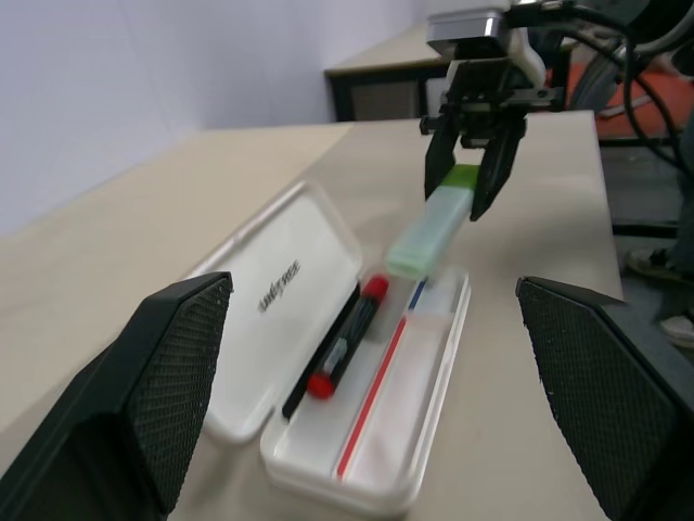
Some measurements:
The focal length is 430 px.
1. the surface at (x=235, y=414) or the surface at (x=500, y=58) nearer to camera
Tell me briefly.
Looks like the surface at (x=235, y=414).
2. the surface at (x=238, y=410) or the surface at (x=383, y=347) nearer to camera
Tell me briefly.
Looks like the surface at (x=238, y=410).
3. the surface at (x=320, y=223) or the surface at (x=261, y=236) nearer to camera
Tell me briefly.
Looks like the surface at (x=261, y=236).
